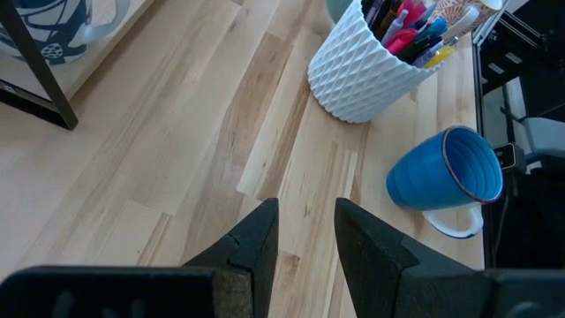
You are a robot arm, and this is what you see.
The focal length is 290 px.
After a quarter turn clockwise of the image, which of the blue-and-white patterned mug seen at <57, 18> or the blue mug seen at <446, 176> lies closer to the right edge?
the blue-and-white patterned mug
Coming at the blue-and-white patterned mug seen at <57, 18> from the side opposite the blue mug seen at <446, 176>: is that the right or left in the camera image?
left
If I put my fingers on the left side of the blue-and-white patterned mug seen at <57, 18>, from the camera's view, are they between the blue-and-white patterned mug seen at <57, 18> and the blue mug seen at <446, 176>?
no
